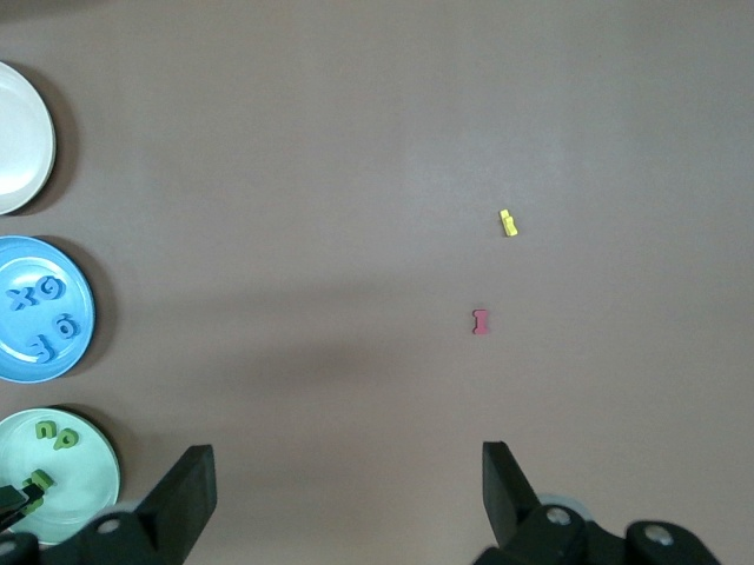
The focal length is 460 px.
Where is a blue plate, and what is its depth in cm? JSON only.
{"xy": [45, 293], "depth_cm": 60.7}
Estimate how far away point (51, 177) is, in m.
0.600
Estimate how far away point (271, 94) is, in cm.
57.2
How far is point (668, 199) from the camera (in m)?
0.564
